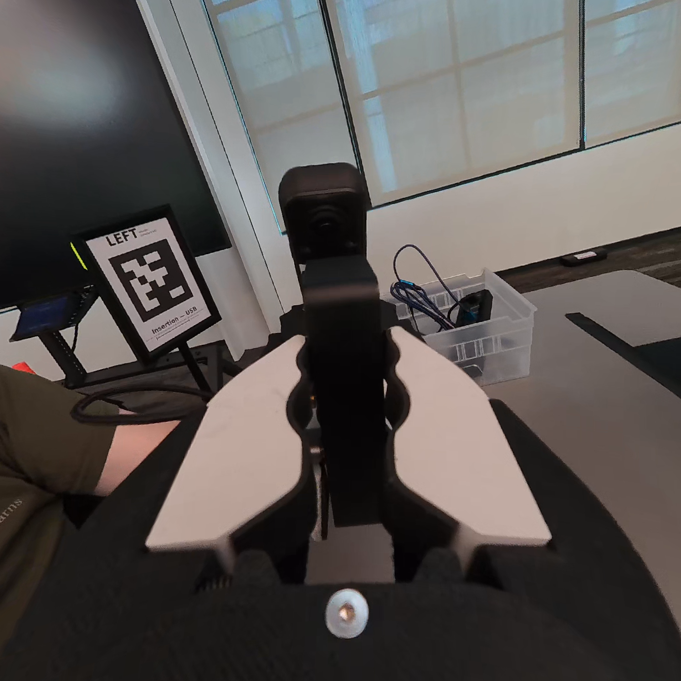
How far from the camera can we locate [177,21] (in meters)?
2.37

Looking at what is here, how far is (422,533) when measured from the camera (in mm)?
67

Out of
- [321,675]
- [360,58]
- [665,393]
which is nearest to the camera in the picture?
[321,675]

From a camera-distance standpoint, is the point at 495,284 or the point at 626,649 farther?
the point at 495,284

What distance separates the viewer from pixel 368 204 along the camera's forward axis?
2804 millimetres

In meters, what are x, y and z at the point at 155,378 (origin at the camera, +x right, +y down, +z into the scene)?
(-1.311, 0.274, 2.636)

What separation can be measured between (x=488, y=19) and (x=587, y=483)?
9.987 ft

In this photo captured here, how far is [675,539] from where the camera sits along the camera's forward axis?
10.43 inches

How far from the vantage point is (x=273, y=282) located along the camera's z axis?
3.04 metres

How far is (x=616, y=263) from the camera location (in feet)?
8.42

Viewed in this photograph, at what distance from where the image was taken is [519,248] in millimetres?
2837

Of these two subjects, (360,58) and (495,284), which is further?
(360,58)

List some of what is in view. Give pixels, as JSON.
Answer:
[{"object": "clear bin", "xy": [483, 346]}]

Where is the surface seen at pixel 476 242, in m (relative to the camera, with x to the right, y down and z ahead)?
(1.053, -0.758, 2.837)

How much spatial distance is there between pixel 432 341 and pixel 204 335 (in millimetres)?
2904

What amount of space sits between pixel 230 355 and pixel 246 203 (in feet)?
3.92

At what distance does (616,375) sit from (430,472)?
1.620 ft

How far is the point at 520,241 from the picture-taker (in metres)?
2.82
